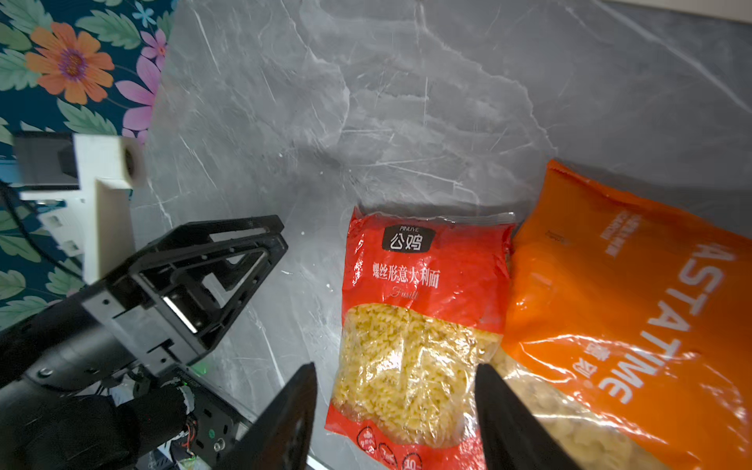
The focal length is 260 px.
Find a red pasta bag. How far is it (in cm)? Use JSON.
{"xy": [427, 273], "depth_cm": 21.7}
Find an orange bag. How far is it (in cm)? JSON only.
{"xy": [630, 319], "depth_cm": 16.5}
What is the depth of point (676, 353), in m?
0.151
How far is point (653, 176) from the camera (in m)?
0.218
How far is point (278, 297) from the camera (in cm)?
34.0
